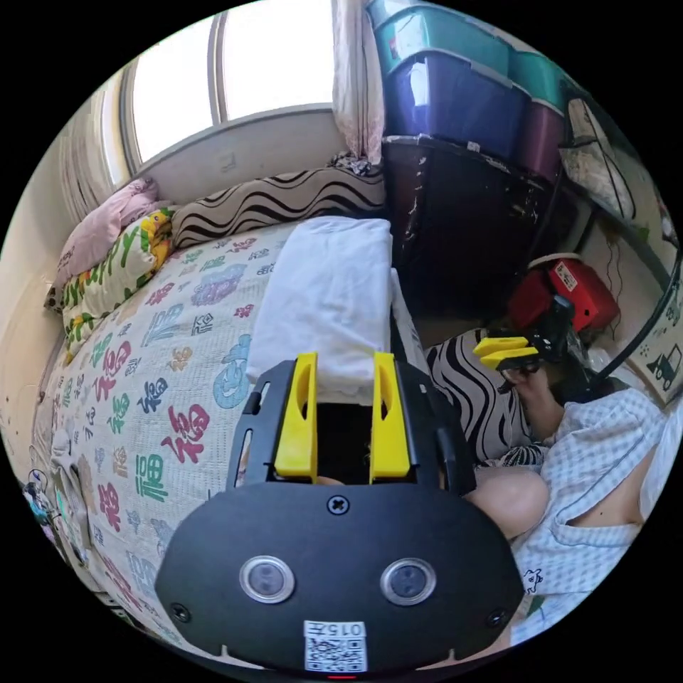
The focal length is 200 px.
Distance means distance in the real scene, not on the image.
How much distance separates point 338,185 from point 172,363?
953mm

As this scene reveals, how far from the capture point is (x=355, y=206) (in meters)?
0.801

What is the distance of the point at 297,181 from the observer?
712 mm

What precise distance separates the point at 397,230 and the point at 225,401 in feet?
2.844

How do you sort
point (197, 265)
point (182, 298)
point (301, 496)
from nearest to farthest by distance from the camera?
1. point (301, 496)
2. point (182, 298)
3. point (197, 265)

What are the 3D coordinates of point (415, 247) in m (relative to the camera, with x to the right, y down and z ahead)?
(0.277, -0.395, 0.695)

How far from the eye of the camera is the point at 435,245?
0.655 meters

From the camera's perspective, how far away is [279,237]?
0.746 m

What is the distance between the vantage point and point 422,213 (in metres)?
0.585

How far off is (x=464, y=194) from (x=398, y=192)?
0.948ft

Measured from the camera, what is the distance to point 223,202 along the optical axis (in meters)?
0.722

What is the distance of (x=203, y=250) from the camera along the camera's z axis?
0.771m

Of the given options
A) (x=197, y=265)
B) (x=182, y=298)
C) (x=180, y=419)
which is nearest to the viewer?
(x=180, y=419)

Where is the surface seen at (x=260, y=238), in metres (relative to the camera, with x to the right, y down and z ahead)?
(-0.372, -0.483, 0.758)

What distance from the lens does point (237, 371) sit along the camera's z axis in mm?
392

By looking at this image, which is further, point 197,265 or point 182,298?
point 197,265

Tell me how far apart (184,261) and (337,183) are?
81.8 cm

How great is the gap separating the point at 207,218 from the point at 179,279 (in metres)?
0.396

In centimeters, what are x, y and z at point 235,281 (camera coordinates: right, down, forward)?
(-35.6, -21.8, 57.4)

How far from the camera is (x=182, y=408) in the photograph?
34.0 cm

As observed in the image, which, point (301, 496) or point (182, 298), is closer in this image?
point (301, 496)

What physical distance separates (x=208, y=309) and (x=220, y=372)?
0.243 metres

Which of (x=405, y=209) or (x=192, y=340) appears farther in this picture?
(x=405, y=209)
